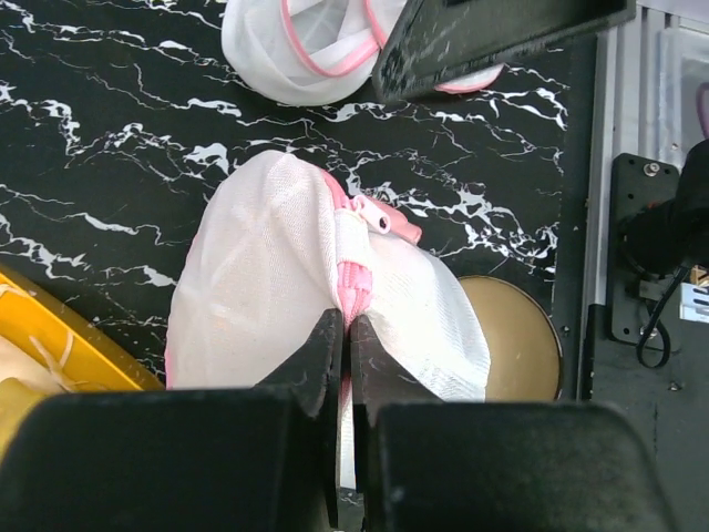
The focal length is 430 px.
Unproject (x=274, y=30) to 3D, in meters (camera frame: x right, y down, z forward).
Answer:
(-0.071, -0.207, 0.371)

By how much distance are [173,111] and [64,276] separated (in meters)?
0.18

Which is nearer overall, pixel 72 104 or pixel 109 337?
pixel 109 337

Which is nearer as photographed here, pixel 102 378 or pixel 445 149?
pixel 102 378

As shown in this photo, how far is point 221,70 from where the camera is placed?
0.43 m

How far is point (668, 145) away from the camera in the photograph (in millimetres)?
468

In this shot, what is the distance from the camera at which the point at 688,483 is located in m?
0.38

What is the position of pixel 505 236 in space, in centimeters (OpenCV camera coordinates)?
(14.7, -3.3, 42.2)

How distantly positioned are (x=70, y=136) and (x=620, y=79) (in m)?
0.58

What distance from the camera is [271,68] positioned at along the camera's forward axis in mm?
377

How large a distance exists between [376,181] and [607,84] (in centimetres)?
30.0

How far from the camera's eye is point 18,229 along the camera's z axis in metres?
0.37

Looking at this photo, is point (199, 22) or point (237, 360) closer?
point (237, 360)

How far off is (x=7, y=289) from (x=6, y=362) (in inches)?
3.04

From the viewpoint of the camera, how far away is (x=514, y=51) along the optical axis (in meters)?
0.14

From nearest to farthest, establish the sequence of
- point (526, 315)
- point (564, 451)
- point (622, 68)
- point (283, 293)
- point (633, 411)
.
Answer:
point (564, 451), point (283, 293), point (526, 315), point (633, 411), point (622, 68)

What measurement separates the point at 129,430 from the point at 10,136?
0.48 meters

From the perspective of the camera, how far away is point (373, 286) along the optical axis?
154mm

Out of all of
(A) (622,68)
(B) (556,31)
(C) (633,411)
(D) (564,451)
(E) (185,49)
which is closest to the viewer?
(D) (564,451)

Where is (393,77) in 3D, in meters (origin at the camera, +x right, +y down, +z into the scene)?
(0.013, -0.067, 0.150)

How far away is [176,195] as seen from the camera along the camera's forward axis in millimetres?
395

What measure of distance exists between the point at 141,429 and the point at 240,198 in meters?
0.17

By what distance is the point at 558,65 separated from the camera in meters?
0.48
